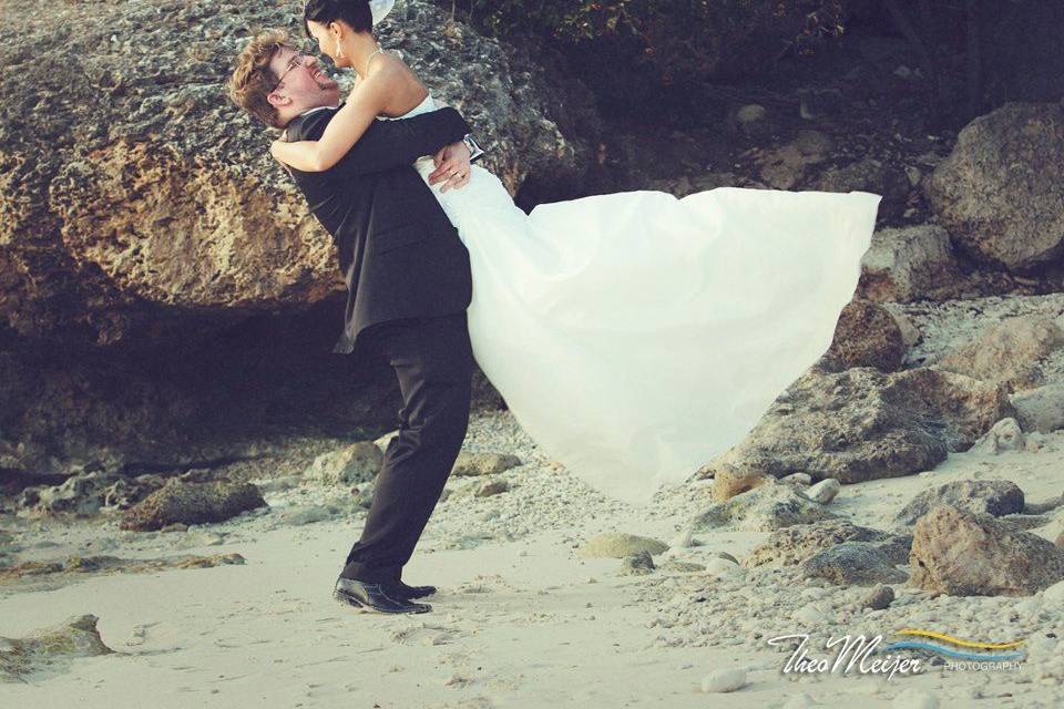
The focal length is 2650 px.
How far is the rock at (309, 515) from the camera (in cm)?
1214.2
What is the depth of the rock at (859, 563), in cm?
811.5
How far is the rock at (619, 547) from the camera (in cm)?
956.8
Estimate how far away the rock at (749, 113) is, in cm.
1862.7
